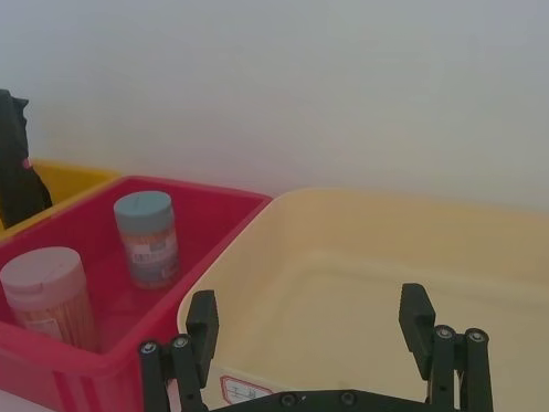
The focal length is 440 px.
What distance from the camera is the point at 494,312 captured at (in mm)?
349

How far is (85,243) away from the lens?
424 millimetres

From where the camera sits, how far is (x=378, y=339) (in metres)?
0.331

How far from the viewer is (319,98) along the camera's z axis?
41.8 cm

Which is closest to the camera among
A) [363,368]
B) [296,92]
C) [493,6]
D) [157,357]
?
[157,357]

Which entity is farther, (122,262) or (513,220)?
(122,262)

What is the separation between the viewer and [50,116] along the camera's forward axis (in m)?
0.539

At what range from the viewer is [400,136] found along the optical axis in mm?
403

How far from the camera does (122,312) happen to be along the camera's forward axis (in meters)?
0.373

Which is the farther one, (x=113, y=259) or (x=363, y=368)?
(x=113, y=259)

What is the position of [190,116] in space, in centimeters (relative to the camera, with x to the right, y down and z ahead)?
(-9.0, -9.6, 47.5)

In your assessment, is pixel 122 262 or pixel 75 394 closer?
pixel 75 394

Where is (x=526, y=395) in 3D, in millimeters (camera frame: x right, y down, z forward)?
(167, 126, 276)

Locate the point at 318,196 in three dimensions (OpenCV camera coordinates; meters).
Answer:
(0.043, -0.010, 0.422)

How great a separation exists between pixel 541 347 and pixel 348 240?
0.183 metres

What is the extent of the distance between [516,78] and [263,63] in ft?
0.738

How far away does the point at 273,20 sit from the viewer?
40.7cm

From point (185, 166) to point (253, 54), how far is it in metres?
0.150

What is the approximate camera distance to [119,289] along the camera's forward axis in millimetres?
400

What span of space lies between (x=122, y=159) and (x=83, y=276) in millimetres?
252

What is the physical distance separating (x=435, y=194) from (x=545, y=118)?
0.110m

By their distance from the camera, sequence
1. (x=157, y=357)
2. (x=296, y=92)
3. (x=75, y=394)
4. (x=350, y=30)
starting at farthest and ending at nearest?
1. (x=296, y=92)
2. (x=350, y=30)
3. (x=75, y=394)
4. (x=157, y=357)
